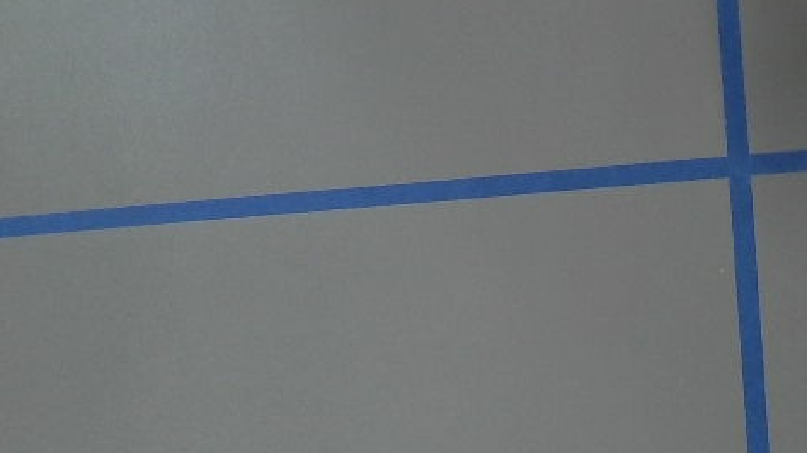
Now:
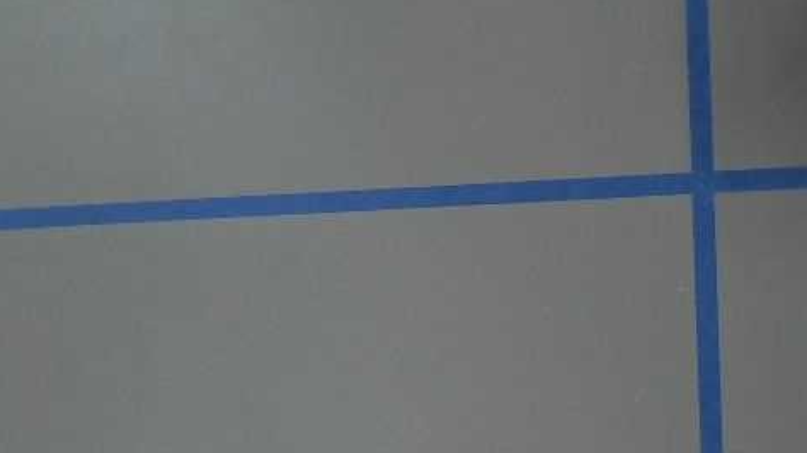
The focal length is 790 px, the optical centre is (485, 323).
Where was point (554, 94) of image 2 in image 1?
[590, 84]
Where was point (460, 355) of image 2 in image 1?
[506, 341]
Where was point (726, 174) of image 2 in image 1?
[762, 157]
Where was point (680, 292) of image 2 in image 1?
[720, 273]
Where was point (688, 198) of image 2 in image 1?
[726, 182]
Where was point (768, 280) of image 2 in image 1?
[806, 258]
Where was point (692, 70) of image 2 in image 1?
[725, 56]
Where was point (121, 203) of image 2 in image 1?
[167, 203]
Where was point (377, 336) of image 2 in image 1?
[423, 326]
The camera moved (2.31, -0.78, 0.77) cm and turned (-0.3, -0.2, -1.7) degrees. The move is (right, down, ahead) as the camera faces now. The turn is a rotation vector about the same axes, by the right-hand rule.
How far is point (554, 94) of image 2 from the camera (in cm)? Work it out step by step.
Same point in image 1: (590, 84)
Lens distortion: small
With the camera's turn undone = (590, 84) rotated by (0.3, 0.2, 1.7) degrees = (600, 83)
Disparity in x = 600 - 554 = 46 px
Pixels from centre = 600 - 485 = 115 px
Depth = (focal length × move right - pixels from centre × move ahead) / disparity = (790 × 2.31 - 115 × 0.77) / 46 = (1824.9 - 88.55) / 46 = 1736.35 / 46 = 37.7 cm
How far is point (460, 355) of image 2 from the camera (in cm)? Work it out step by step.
Same point in image 1: (506, 341)
Lens distortion: small
With the camera's turn undone = (506, 341) rotated by (0.3, 0.2, 1.7) degrees = (508, 338)
Disparity in x = 508 - 460 = 48 px
Pixels from centre = 508 - 485 = 23 px
Depth = (focal length × move right - pixels from centre × move ahead) / disparity = (790 × 2.31 - 23 × 0.77) / 48 = (1824.9 - 17.71) / 48 = 1807.19 / 48 = 37.6 cm
